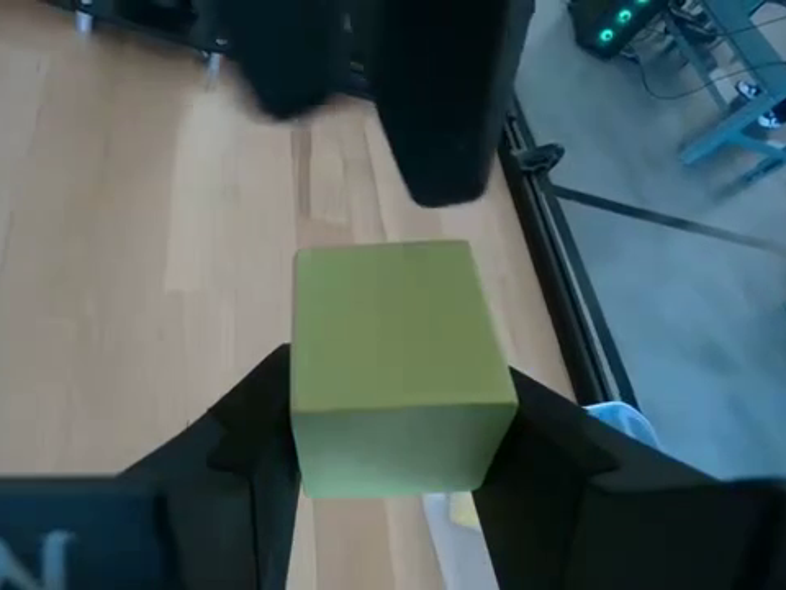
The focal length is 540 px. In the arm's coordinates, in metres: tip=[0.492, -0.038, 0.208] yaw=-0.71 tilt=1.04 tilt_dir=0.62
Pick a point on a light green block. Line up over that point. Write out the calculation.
Light green block: at (402, 385)
Going straight down, the gripper lands at: (373, 386)
Gap right in the image ~ -0.012 m, ignoring height (the point only appears right of the landing spot because of the viewpoint)
Gap up in the image ~ -0.017 m
Image right, in the arm's axes = (cos(yaw), sin(yaw)) = (cos(-0.71), sin(-0.71)) = (0.758, -0.652)
Image up, in the arm's axes = (-sin(yaw), cos(yaw)) = (0.652, 0.758)
Move = gap right * image right + gap up * image up = -0.012 * (0.758, -0.652) + (-0.017) * (0.652, 0.758) = (-0.020, -0.005) m
Target = tip + move = (0.492, -0.038) + (-0.020, -0.005) = (0.472, -0.043) m
Length of the move = sqrt((-0.020)**2 + (-0.005)**2) = 0.021 m
Lined up already (within 0.02 m)? 0.021 >= 0.02, so no
